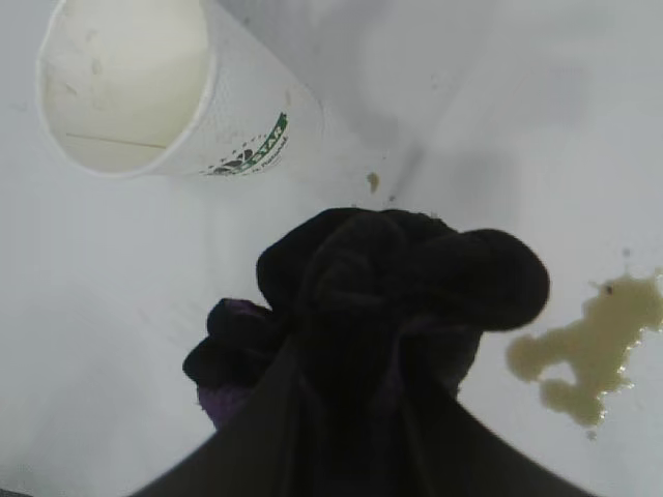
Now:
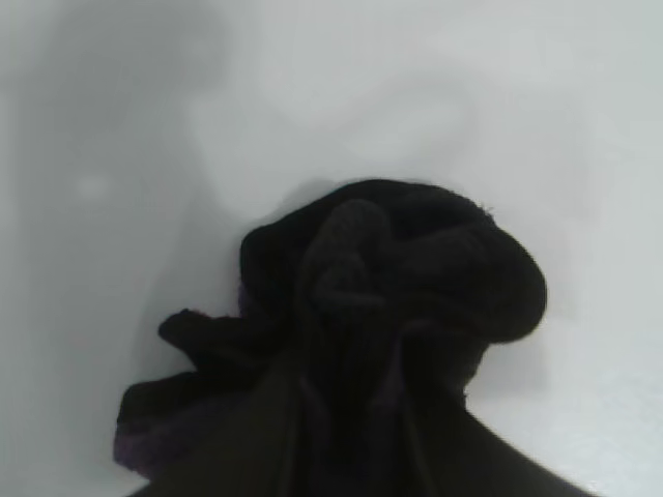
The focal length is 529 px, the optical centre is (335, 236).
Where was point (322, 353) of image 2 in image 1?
on the gripper
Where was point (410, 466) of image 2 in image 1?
on the gripper
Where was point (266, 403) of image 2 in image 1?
on the gripper
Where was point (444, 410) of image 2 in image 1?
on the gripper
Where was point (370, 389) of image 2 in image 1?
on the gripper
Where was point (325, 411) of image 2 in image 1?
on the gripper
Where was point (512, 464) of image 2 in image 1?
on the gripper
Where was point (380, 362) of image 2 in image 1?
on the gripper
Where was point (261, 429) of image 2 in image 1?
on the gripper
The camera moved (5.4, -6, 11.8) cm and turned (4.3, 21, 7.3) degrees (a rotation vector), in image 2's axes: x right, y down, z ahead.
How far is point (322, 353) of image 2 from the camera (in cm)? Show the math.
In image 1: it moves with the camera, so can't triangulate
Estimated depth ≈ 10.6 cm
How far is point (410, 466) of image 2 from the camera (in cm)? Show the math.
In image 1: it moves with the camera, so can't triangulate
Estimated depth ≈ 7.5 cm
